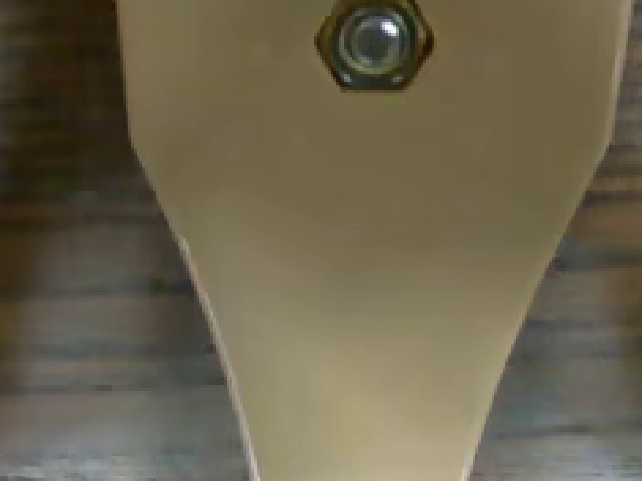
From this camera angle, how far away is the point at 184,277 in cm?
8.6

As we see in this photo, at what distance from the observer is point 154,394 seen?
0.307ft

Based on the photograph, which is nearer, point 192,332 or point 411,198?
point 411,198

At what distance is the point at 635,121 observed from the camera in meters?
0.08

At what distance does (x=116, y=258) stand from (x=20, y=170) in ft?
0.04

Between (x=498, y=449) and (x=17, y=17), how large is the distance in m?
0.07

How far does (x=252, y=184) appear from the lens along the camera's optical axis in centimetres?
6.3

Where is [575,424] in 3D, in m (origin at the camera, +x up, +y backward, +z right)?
(-0.019, -0.095, 0.027)

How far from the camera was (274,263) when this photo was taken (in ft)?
0.22

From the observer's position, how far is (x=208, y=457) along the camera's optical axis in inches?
3.85

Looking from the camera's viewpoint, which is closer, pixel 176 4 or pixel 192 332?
pixel 176 4

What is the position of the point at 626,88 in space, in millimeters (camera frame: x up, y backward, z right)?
(13, -77, 27)

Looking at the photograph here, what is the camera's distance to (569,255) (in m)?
0.09

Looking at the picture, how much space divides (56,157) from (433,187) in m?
0.04

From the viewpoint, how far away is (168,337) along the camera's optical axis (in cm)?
9.0

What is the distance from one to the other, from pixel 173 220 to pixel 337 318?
0.01m

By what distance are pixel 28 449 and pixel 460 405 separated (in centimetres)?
5.0

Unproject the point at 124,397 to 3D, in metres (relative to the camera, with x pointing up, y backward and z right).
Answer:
(-0.016, -0.094, -0.020)

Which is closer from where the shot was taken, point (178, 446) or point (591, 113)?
point (591, 113)

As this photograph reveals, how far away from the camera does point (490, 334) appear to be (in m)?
0.07
